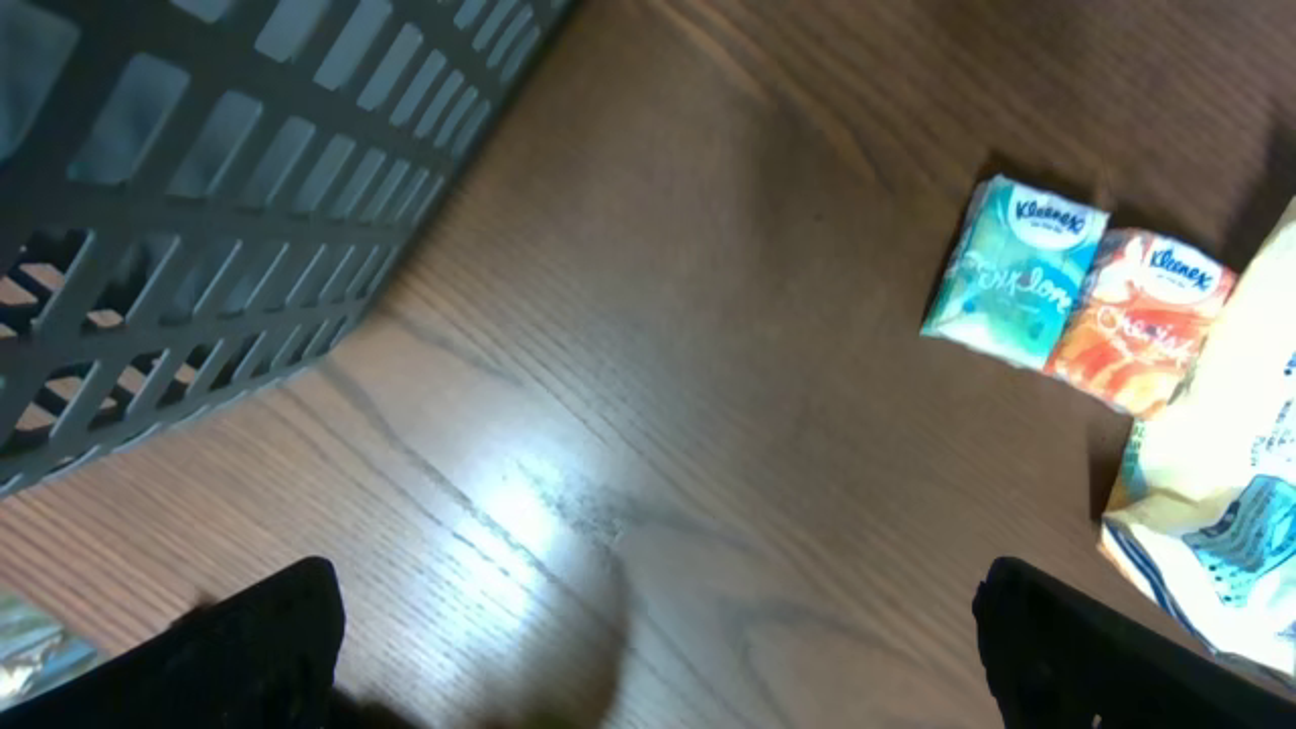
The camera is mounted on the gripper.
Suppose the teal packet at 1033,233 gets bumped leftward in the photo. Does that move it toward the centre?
Yes.
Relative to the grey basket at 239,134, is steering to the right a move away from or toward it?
Away from.
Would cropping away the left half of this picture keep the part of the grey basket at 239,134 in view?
No.
